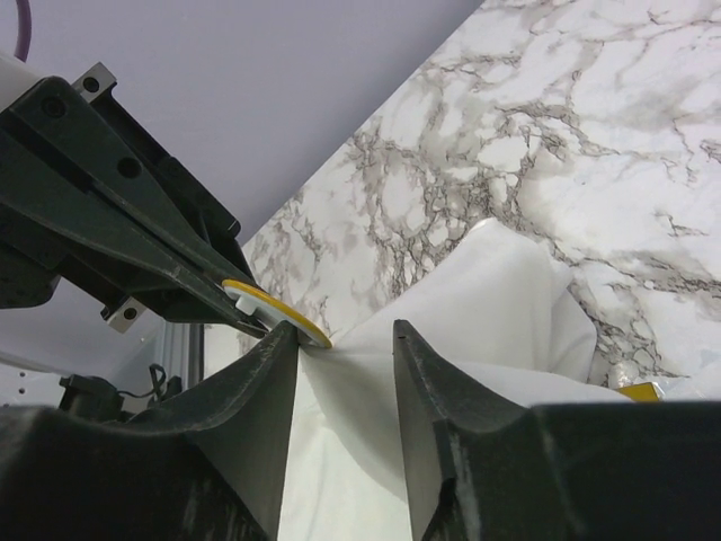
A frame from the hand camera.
The spot at [632, 497] and the spot at [201, 158]: which of them is farther from the lens?
the spot at [201, 158]
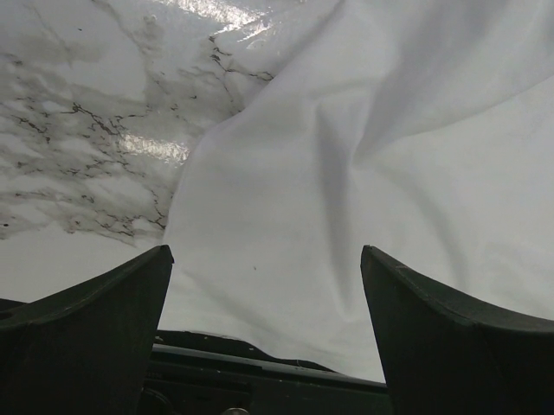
The spot at [262, 388] and the spot at [183, 236]: which of them is farther from the lens?
the spot at [262, 388]
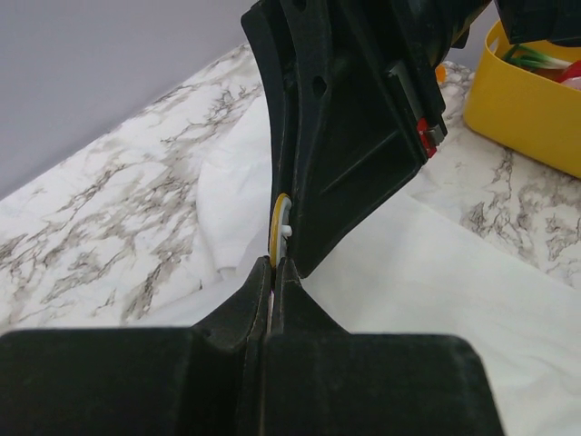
The spot at [257, 282] and the spot at [448, 303]: which of them is farther from the lens?
the spot at [448, 303]
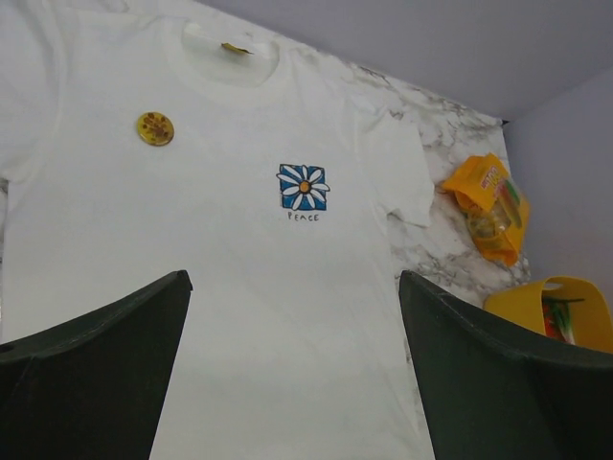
The spot at [204, 331] and the spot at [378, 94]: which of them is farther from the lens?
the spot at [378, 94]
